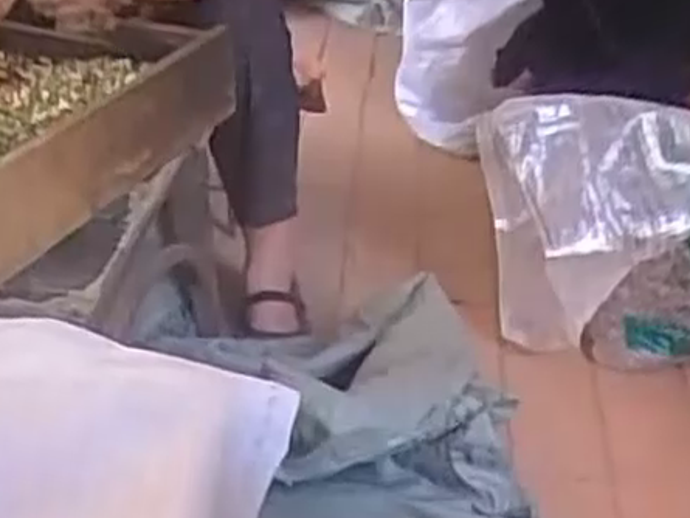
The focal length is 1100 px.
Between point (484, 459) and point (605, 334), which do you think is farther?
point (605, 334)

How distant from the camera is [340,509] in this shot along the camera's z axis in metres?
1.10

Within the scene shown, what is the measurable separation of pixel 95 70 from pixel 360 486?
0.53m

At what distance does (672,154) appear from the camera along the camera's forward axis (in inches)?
56.15

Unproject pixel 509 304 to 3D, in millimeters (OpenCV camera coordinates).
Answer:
(222, 63, 1533)

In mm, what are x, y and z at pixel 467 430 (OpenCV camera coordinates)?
(123, 175, 1142)

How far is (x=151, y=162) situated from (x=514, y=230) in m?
0.54

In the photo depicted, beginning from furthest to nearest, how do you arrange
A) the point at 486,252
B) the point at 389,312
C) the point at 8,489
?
the point at 486,252 → the point at 389,312 → the point at 8,489

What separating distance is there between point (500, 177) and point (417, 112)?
66.9 centimetres

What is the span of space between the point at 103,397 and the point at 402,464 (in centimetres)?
66.6

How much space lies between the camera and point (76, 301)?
922mm

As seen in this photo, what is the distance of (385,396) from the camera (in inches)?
43.61

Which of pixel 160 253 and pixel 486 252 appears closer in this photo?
pixel 160 253

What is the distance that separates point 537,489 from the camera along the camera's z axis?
4.467 feet

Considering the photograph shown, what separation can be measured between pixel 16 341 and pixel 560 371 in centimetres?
100.0

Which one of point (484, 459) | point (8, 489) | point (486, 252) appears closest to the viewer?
point (8, 489)

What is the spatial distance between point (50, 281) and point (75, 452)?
17.75 inches

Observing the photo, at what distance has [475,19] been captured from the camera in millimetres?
1953

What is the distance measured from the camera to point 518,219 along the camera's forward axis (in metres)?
1.45

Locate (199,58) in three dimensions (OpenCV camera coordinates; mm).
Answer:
(-155, -212, 1154)

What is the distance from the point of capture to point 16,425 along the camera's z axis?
0.54 metres

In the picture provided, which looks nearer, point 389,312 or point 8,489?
point 8,489

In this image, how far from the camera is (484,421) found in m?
1.15
